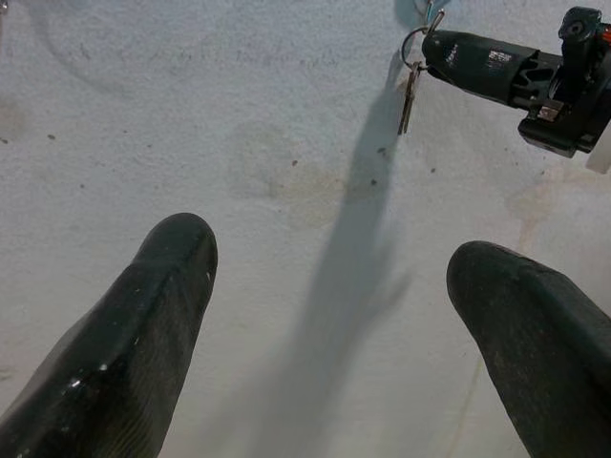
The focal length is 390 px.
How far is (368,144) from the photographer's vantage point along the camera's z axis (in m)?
0.287

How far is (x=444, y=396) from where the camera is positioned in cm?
46.8

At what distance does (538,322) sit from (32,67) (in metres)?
0.264

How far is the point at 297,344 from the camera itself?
36.3 centimetres

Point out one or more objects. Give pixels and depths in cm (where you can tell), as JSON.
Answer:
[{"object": "small key", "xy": [410, 94], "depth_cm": 27.7}, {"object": "key ring", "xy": [413, 47]}]

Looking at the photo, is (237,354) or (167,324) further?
(237,354)

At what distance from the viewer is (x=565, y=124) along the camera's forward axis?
191mm

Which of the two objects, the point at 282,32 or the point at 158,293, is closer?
the point at 158,293

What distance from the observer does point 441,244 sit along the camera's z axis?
0.352 m

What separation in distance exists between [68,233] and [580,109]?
0.310 m

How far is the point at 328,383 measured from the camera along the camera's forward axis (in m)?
0.401

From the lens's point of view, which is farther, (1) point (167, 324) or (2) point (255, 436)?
(2) point (255, 436)

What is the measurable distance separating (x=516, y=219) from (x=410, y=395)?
0.234 meters

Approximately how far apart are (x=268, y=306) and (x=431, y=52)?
230 mm

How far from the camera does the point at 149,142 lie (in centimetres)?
24.5

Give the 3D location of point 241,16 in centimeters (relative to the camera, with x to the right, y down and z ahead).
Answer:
(-4.2, -12.6, 22.7)

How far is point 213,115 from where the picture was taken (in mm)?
248

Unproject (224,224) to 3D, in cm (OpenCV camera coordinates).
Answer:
(-6.5, -0.3, 28.6)
